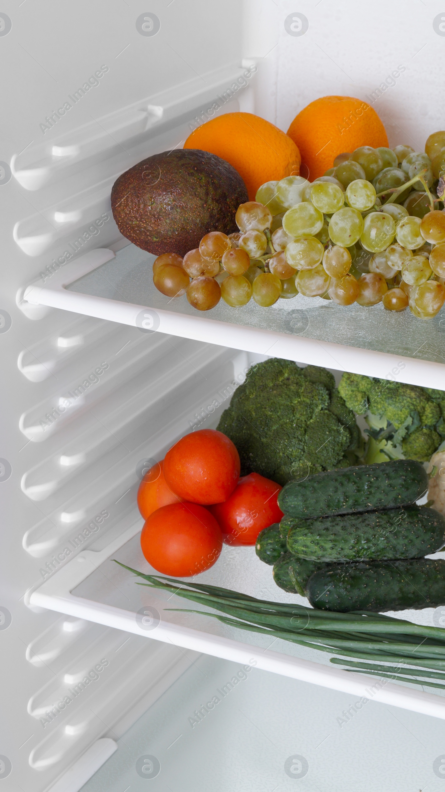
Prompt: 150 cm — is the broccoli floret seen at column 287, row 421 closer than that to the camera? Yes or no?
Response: Yes

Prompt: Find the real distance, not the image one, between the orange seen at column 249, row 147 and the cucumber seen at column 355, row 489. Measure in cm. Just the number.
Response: 28.1

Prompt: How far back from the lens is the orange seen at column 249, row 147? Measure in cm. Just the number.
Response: 83.8

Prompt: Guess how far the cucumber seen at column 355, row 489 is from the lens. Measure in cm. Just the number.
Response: 87.1

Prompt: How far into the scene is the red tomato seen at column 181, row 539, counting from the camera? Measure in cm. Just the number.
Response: 89.3

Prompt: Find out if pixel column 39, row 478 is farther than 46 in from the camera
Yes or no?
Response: No

